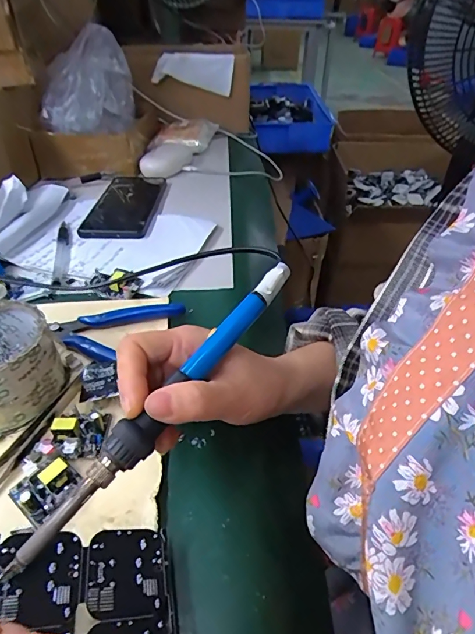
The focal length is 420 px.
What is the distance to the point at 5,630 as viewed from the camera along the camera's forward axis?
0.523ft

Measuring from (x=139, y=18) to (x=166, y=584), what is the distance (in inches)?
43.16

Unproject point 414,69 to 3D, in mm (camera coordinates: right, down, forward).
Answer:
(289, -404, 693)

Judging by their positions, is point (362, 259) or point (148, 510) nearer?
point (148, 510)

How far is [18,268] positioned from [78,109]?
26.7cm

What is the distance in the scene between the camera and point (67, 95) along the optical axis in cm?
56.1

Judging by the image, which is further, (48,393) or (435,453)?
(48,393)

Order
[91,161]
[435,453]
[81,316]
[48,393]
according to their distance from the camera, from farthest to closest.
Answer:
[91,161]
[81,316]
[48,393]
[435,453]

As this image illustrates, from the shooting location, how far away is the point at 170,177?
617 mm

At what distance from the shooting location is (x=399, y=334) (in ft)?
0.693

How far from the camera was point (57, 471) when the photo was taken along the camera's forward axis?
0.823 feet

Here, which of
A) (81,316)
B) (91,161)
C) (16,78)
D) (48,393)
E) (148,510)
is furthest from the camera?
(91,161)

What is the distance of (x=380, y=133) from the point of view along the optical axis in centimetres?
138.0

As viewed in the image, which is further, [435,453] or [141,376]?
[141,376]

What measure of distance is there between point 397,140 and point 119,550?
4.871 feet

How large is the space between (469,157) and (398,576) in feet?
2.944

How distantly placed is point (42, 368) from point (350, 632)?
258 millimetres

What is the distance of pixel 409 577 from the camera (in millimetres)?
182

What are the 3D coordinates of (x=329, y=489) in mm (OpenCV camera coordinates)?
(49, 91, 226)

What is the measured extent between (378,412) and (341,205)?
1205 mm

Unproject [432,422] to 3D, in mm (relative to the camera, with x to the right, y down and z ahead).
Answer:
(81, 44, 176)

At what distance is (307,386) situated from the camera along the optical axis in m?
0.285

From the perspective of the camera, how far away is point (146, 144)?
0.673 metres
